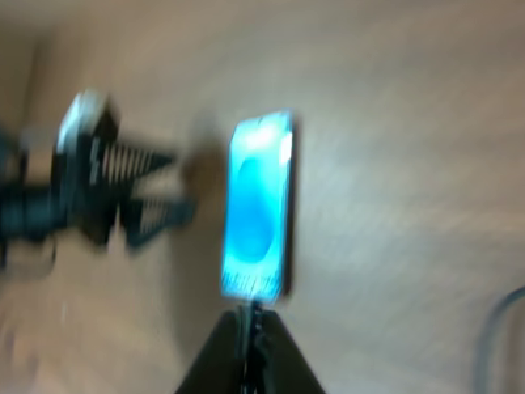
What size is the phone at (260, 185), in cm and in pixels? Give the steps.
Real size ≈ 15.1 cm
Endpoints: (254, 300), (264, 115)
Size in pixels = √((264 - 254)² + (300 - 115)²) = 185 px
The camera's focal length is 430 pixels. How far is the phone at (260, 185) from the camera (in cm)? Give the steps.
Depth = focal length × real size / size in pixels = 430 × 15.1 / 185 = 35.1 cm
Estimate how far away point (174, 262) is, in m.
0.429
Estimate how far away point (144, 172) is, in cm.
33.2
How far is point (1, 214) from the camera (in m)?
0.343
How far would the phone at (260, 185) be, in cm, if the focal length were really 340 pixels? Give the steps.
Depth = focal length × real size / size in pixels = 340 × 15.1 / 185 = 27.8 cm
